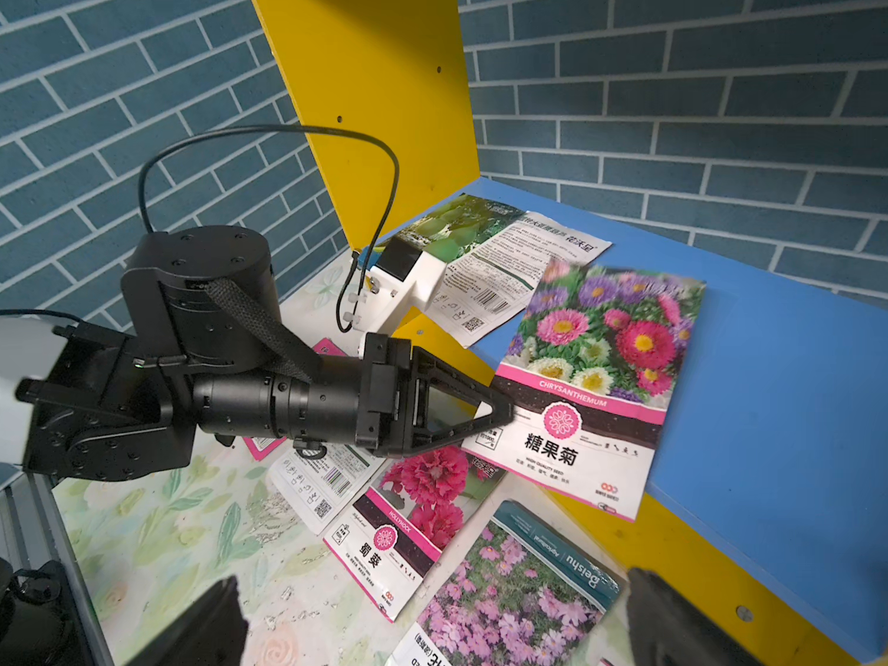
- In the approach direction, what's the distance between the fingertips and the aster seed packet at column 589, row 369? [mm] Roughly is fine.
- 186 millimetres
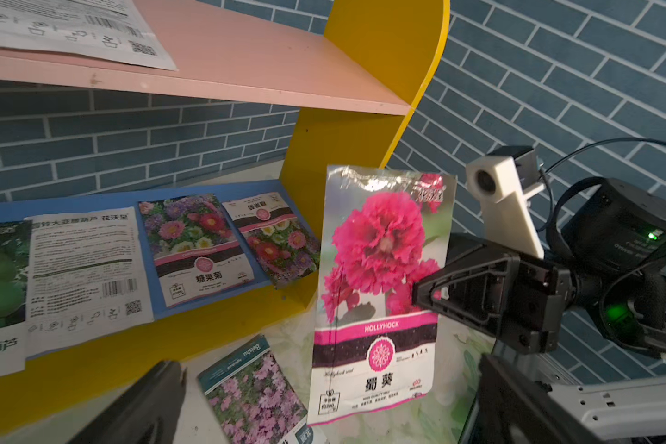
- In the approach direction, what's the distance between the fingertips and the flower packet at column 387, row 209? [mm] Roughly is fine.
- 130 millimetres
